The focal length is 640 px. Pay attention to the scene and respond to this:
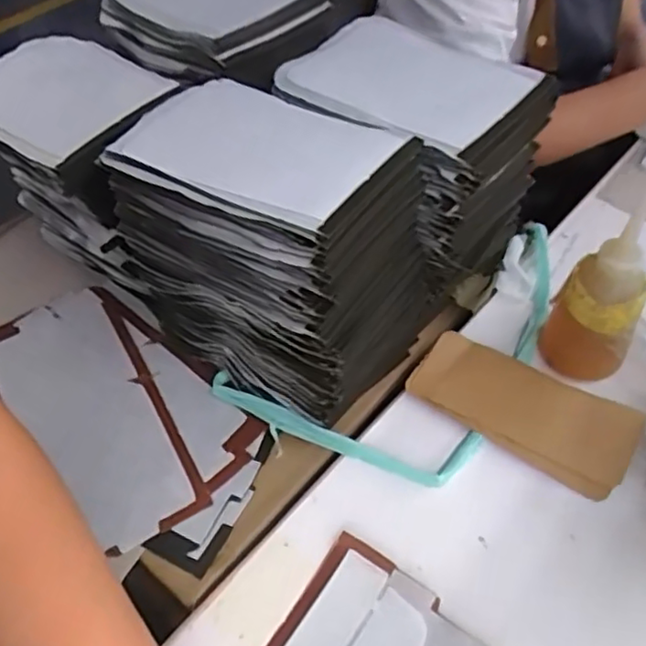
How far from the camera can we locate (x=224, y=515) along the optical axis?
48.2cm

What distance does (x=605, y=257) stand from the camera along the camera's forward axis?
43.5cm

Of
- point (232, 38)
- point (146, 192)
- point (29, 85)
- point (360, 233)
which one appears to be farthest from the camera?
point (29, 85)

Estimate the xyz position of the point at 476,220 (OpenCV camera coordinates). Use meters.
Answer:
(0.116, -0.077, 0.486)

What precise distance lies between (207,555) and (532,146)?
39.3 centimetres

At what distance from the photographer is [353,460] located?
0.48 metres

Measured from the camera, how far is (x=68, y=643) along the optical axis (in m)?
0.31

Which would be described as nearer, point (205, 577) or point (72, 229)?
point (205, 577)

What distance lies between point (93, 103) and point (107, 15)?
0.468 ft

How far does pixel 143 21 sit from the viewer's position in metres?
0.57

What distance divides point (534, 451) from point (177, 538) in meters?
0.27

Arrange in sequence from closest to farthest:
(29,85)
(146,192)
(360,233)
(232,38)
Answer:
(360,233) → (146,192) → (232,38) → (29,85)

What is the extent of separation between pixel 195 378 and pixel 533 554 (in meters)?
0.30

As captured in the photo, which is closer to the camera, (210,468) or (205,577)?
(205,577)

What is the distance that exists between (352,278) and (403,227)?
0.245 ft

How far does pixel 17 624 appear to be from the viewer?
0.31 meters

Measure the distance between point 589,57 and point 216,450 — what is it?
2.126ft

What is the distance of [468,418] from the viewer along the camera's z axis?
491mm

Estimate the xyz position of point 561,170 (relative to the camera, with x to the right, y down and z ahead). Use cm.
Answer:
(26.4, -16.9, 71.1)

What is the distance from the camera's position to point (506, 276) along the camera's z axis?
569 mm

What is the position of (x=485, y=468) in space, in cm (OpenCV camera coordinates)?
(11.8, 10.6, 46.6)

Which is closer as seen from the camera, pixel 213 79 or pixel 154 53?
pixel 213 79

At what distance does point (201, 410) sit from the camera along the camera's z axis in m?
0.53
